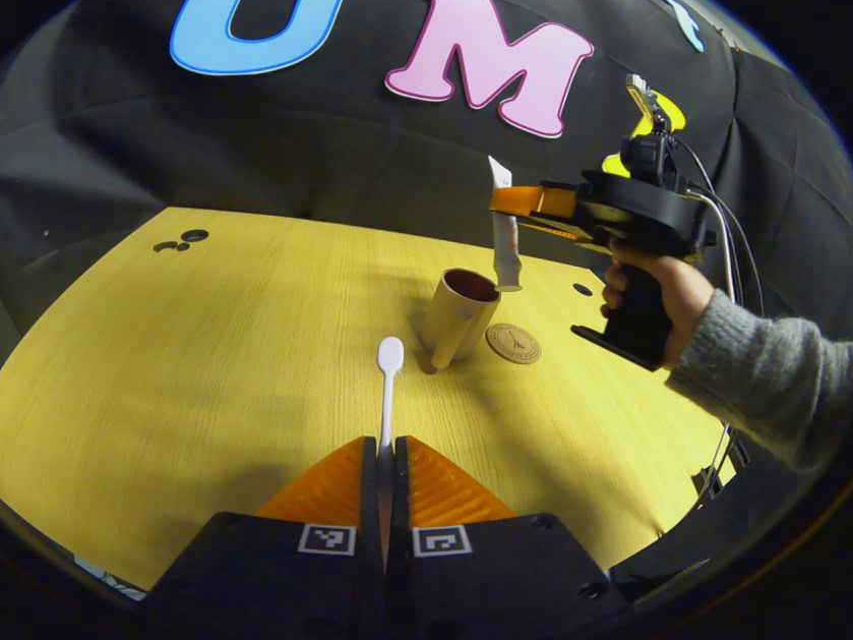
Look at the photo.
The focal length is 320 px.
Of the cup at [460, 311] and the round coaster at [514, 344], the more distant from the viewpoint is the round coaster.
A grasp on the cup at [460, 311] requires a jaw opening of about 7.3 cm.
